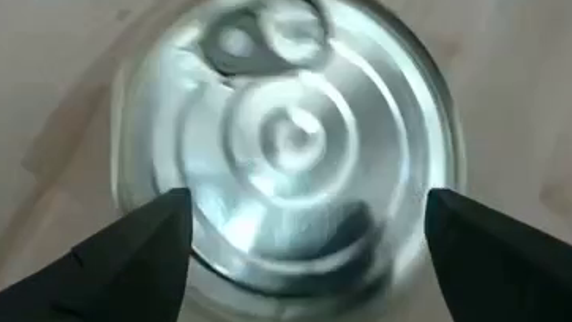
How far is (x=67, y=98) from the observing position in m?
0.142

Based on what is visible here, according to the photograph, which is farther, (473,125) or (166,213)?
(473,125)

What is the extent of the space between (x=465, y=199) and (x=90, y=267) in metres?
0.069

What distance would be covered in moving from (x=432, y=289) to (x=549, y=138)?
0.246 ft

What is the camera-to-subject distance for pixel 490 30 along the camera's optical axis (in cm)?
19.2

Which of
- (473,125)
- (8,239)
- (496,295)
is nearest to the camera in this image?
(496,295)

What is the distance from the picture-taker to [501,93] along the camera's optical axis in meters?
0.190

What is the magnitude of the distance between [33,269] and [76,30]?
2.66 inches

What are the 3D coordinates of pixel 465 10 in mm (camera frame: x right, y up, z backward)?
(67, 56, -189)

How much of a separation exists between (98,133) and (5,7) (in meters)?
0.045

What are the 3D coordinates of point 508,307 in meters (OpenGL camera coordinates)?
(0.033, -0.022, -0.080)

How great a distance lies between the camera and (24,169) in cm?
13.7

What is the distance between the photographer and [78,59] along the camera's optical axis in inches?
5.67

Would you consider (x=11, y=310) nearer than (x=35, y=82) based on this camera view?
Yes

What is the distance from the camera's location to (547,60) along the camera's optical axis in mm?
198

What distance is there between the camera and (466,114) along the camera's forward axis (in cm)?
18.4

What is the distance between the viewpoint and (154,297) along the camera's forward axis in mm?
83
